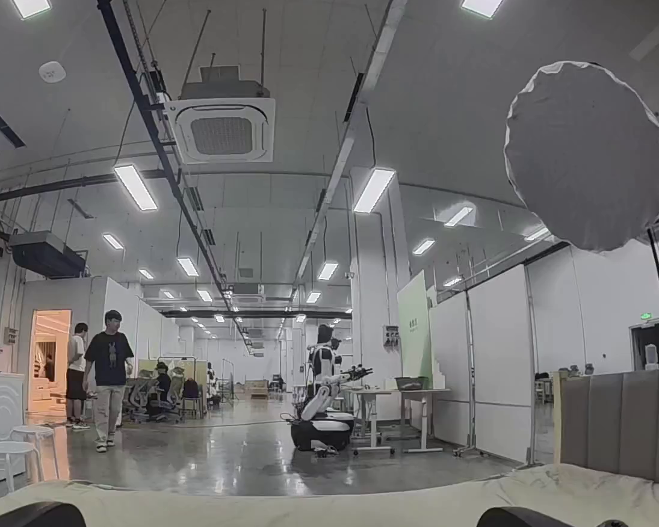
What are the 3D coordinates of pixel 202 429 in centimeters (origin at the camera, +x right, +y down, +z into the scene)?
(-219.2, 283.0, 513.4)

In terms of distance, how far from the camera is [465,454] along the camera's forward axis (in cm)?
322.6

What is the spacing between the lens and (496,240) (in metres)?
8.98

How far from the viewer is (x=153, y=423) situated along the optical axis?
5296 millimetres

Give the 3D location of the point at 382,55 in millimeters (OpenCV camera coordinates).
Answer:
(652, -2399, 3506)

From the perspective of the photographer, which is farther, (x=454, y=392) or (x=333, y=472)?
(x=454, y=392)

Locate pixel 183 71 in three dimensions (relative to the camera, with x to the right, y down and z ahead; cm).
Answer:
(-207.2, -309.8, 455.4)

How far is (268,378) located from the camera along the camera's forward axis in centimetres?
754.8

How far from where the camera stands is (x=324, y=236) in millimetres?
8317

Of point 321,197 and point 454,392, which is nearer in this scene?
point 454,392

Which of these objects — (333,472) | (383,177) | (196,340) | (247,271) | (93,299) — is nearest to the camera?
(333,472)

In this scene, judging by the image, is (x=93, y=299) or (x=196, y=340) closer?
(x=93, y=299)

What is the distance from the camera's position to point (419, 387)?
3727 millimetres

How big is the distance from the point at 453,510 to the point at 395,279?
247.94 inches

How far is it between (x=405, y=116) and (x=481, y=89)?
1433 mm

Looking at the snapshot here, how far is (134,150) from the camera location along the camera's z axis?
5.57 m

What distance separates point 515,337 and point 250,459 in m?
3.00

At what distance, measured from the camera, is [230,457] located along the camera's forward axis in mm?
3251

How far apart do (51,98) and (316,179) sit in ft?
17.98

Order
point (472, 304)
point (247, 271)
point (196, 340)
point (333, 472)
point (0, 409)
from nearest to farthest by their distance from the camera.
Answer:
point (0, 409) → point (333, 472) → point (472, 304) → point (196, 340) → point (247, 271)

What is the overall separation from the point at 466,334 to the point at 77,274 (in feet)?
25.22

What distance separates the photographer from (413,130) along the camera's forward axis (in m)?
6.18

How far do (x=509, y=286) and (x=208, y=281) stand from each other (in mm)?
7415
